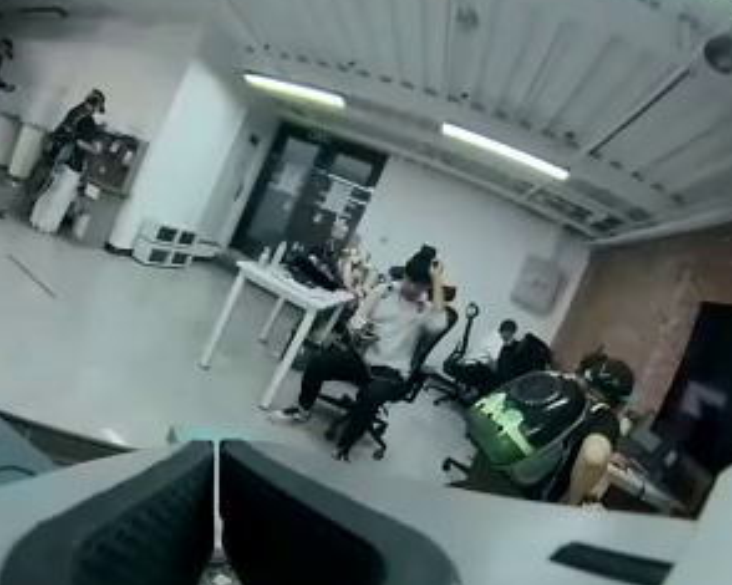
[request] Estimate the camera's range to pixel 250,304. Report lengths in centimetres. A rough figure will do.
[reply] 437
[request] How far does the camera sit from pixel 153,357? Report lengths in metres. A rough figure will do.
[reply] 2.11
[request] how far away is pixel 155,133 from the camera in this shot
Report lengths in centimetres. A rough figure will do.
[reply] 339
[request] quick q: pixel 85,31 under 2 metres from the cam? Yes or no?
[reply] no
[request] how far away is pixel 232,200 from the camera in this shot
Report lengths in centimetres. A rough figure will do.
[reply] 510
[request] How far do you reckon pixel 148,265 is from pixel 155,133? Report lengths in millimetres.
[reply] 1533
